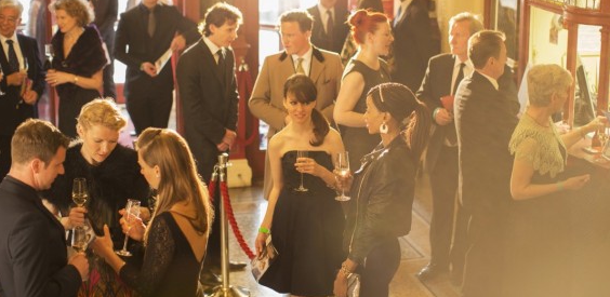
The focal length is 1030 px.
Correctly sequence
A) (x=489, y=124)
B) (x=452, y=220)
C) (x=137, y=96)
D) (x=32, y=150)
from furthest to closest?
(x=137, y=96)
(x=452, y=220)
(x=489, y=124)
(x=32, y=150)

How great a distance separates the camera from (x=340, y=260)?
18.3 feet

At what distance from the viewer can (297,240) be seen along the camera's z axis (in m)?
5.57

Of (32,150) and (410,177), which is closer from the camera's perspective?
(32,150)

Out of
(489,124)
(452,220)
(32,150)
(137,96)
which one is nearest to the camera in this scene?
(32,150)

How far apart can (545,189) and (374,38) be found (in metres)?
1.65

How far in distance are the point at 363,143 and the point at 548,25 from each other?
1737mm

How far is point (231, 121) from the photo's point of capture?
24.4 feet

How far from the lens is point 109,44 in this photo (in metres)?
11.0

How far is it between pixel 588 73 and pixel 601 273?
170 cm

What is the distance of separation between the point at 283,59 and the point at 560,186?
7.61 ft

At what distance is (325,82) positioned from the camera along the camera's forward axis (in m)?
7.11

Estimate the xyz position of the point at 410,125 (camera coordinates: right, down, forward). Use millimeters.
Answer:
(513, -111, 5027)

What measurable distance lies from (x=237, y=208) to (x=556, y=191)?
400 centimetres

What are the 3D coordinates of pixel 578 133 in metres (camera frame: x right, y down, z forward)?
(1.61, -0.09, 6.07)

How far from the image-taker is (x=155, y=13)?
30.0ft

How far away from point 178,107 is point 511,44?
130 inches

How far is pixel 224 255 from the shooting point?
675 cm

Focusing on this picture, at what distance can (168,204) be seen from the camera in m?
4.40

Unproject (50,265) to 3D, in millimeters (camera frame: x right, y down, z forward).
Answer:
(-1006, 461, 4093)

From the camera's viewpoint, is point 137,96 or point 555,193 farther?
point 137,96

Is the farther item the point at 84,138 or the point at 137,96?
the point at 137,96

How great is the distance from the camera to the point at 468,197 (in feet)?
20.5
